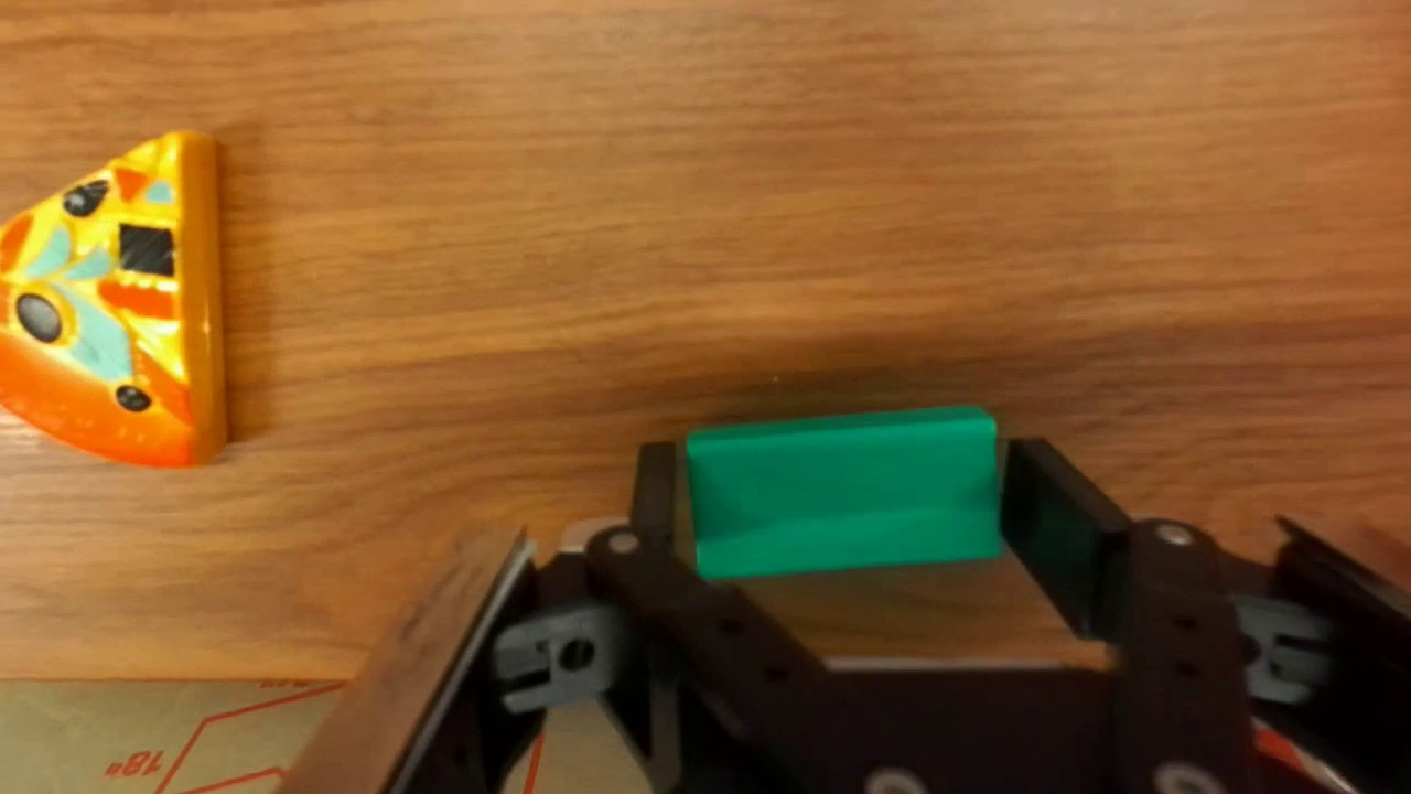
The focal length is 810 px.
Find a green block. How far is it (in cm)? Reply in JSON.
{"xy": [840, 492], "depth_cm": 15.9}
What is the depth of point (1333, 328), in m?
0.166
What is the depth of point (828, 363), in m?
0.175
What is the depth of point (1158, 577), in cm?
10.9
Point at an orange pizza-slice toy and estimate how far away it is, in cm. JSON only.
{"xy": [110, 251], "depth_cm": 16.1}
